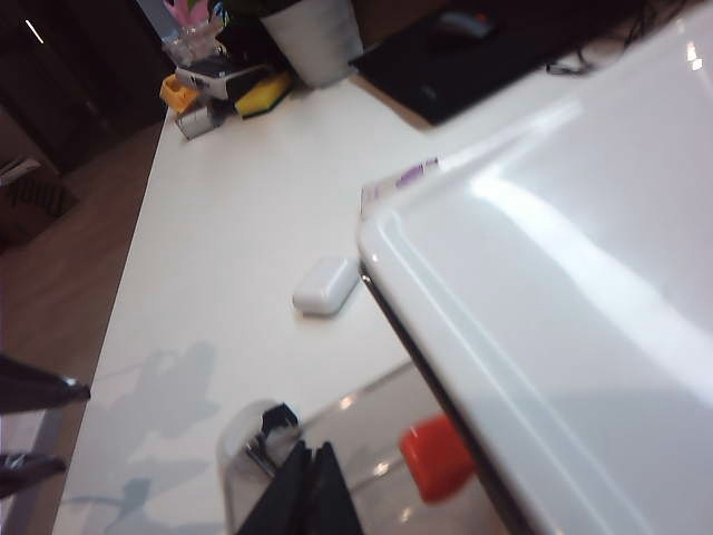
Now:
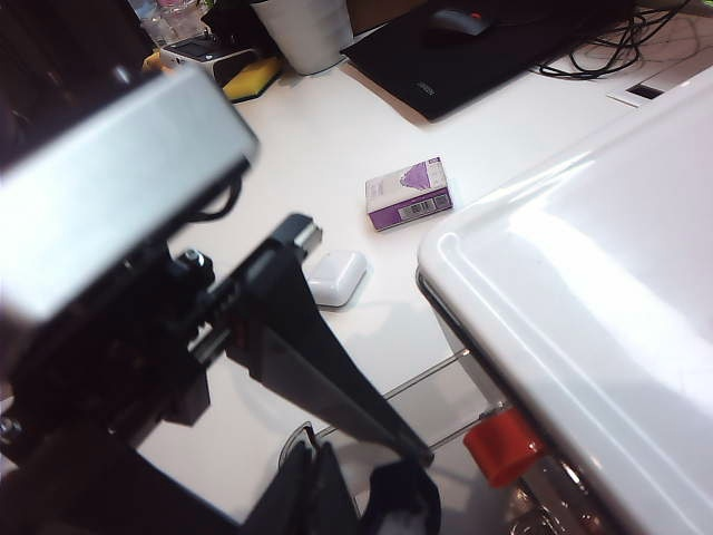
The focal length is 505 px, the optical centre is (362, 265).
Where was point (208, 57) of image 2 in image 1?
[221, 74]
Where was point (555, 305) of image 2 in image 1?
[492, 280]
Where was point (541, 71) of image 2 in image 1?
[549, 70]
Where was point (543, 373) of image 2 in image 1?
[466, 359]
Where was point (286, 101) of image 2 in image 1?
[295, 115]
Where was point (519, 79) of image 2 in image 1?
[527, 80]
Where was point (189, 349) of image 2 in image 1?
moved
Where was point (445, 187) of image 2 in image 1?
hidden
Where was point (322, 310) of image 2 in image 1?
[311, 319]
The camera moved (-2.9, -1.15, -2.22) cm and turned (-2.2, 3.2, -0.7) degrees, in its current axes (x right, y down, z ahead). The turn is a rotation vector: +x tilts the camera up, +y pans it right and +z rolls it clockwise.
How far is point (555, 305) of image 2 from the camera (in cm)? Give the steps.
In image 1: (492, 280)
Lens distortion: small
Corrected for the turn = (492, 280) rotated by (2.2, -3.2, 0.7) degrees = (462, 262)
Parallax in x = 462 - 555 = -93 px
Pixels from centre = 462 - 362 = 100 px
Depth = (focal length * move right - pixels from centre * move ahead) / parallax = (505 * (-2.9) - 100 * (-2.22)) / (-93) = (-1464.5 - (-222)) / (-93) = -1242.5 / (-93) = 13.4 cm
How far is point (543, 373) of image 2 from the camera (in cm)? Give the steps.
In image 1: (466, 359)
Lens distortion: small
Corrected for the turn = (466, 359) rotated by (2.2, -3.2, 0.7) degrees = (435, 339)
Parallax in x = 435 - 543 = -108 px
Pixels from centre = 435 - 362 = 73 px
Depth = (focal length * move right - pixels from centre * move ahead) / parallax = (505 * (-2.9) - 73 * (-2.22)) / (-108) = (-1464.5 - (-162.06)) / (-108) = -1302.44 / (-108) = 12.1 cm
